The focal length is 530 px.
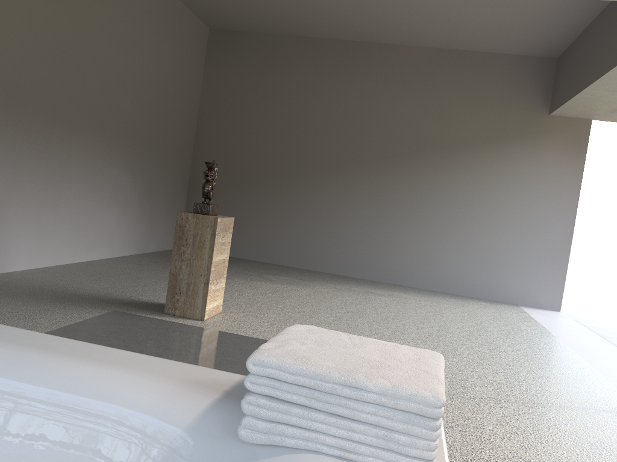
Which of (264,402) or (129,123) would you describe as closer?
(264,402)

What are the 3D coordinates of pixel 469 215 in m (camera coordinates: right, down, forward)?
(1.99, -0.13, 6.59)

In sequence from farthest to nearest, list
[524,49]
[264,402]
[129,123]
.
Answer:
[524,49], [129,123], [264,402]

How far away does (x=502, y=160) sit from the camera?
6.51 metres

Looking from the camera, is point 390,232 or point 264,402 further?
point 390,232

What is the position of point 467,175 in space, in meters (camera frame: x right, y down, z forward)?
(1.96, -0.61, 6.59)

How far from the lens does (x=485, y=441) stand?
2232mm

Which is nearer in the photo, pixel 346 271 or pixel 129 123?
pixel 129 123

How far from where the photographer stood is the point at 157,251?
6.63m

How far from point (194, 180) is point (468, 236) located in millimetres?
3657

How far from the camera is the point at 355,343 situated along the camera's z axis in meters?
1.03

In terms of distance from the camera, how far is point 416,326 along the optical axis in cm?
434

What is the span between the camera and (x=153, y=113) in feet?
19.9

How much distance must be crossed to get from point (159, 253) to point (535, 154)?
4.69 m

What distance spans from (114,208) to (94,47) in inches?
63.5

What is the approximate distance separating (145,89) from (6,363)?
5.20 metres

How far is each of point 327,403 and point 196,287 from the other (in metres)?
2.83

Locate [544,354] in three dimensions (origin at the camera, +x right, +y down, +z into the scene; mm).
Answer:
(1768, 968, 4005)

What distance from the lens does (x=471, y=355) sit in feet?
12.0

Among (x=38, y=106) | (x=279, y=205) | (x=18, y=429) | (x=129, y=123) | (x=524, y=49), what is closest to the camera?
(x=18, y=429)

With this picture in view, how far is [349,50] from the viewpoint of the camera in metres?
6.83

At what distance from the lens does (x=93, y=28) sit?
4.77m

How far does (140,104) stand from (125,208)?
1.13 meters
